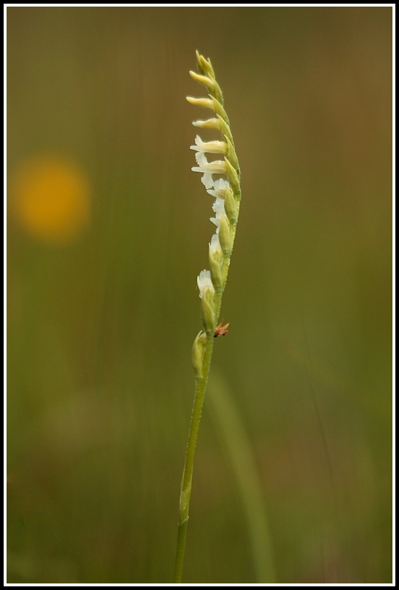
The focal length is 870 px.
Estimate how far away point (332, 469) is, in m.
0.317
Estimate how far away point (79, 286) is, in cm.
39.5
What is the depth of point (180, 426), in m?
0.328
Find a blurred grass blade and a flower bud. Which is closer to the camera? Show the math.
Blurred grass blade: pixel (243, 475), depth ≈ 27.3 cm
Flower bud: pixel (208, 311), depth ≈ 20.6 cm
Comparison: 20.6 < 27.3
Closer to the camera: flower bud
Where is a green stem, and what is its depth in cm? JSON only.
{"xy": [194, 426], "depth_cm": 20.0}
